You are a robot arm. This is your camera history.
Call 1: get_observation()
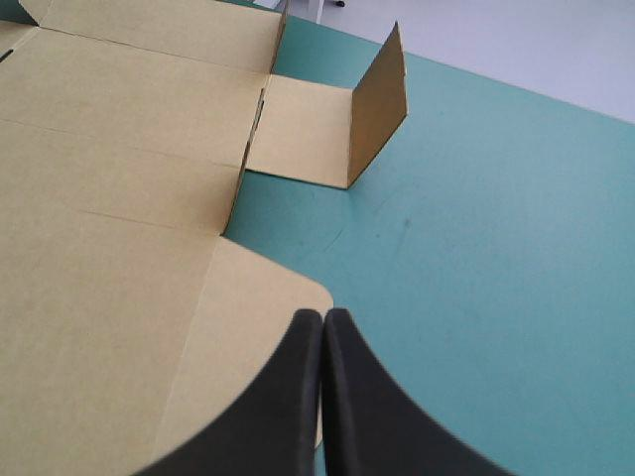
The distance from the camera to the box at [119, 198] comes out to 41.8 centimetres.
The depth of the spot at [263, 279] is 38.7 centimetres.
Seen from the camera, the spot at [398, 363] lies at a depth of 35.8 centimetres.
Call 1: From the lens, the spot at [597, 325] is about 41.8 centimetres away.
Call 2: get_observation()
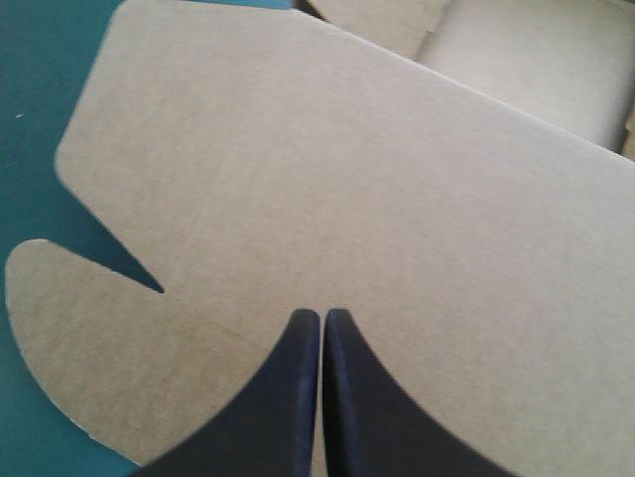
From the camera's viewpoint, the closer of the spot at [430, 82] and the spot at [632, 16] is the spot at [430, 82].
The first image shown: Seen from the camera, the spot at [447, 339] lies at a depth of 38.0 centimetres.
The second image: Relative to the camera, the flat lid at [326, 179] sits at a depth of 27.5 centimetres.
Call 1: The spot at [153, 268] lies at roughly 37.6 centimetres from the camera.
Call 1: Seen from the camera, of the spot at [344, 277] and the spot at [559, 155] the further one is the spot at [559, 155].
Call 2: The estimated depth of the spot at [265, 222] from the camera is 28.2 centimetres.
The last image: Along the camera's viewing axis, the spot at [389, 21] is 38.7 centimetres out.
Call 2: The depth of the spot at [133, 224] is 29.7 centimetres.
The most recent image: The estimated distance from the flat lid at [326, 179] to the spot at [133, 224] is 12.1 centimetres.
